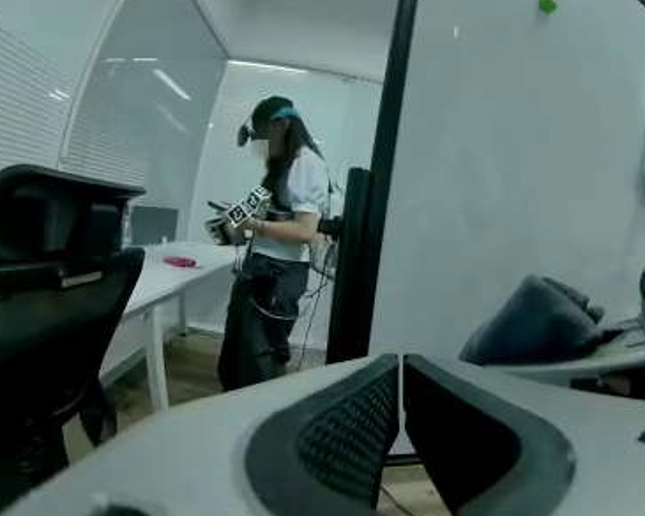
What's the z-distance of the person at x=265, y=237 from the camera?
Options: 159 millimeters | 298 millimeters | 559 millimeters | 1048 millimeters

1048 millimeters

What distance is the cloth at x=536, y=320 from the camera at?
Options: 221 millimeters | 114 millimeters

114 millimeters

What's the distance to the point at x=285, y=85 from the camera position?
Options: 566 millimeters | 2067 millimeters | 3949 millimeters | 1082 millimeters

2067 millimeters

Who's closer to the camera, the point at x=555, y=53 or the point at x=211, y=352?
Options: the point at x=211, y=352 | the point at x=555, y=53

the point at x=555, y=53

